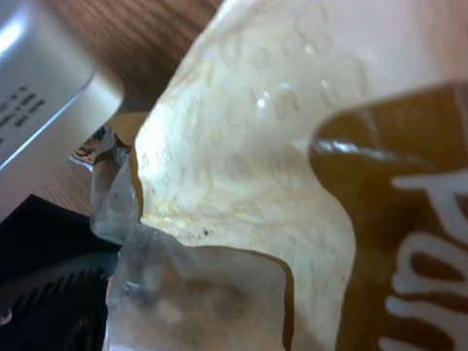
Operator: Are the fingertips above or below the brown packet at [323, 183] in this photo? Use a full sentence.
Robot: The fingertips appear below the brown packet at [323, 183] in the photo.
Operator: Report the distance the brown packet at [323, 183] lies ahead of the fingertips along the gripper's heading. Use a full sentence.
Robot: The fingertips would draw even with the brown packet at [323, 183] after a forward move of 20 millimetres.
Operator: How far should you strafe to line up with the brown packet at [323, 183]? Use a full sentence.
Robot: To be in line with the brown packet at [323, 183], the fingertips should slide 30 millimetres to the right.
